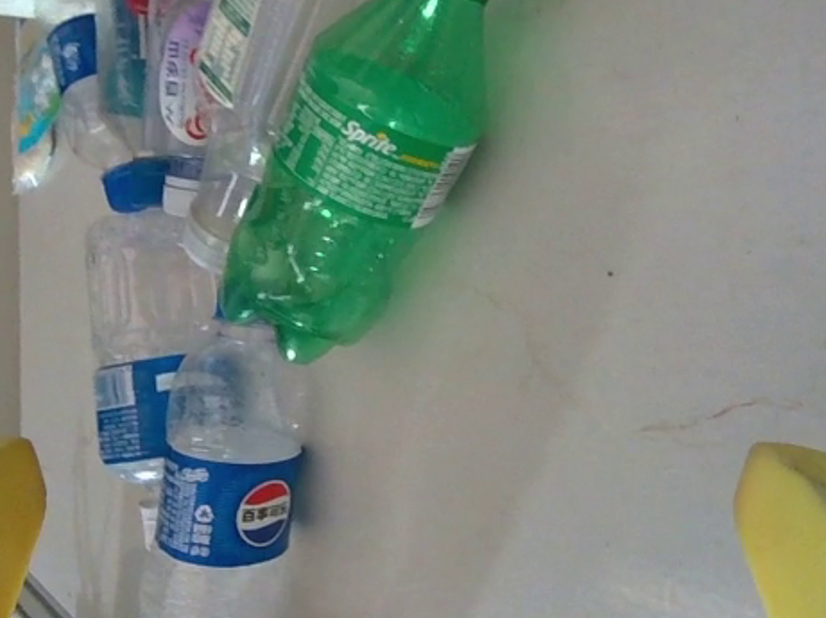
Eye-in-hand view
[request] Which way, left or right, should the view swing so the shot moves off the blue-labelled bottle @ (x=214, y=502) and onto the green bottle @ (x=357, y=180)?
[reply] right
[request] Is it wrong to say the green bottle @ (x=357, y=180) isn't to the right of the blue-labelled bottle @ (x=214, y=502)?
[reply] yes
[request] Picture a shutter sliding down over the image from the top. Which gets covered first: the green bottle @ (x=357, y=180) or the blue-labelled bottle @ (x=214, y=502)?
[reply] the green bottle
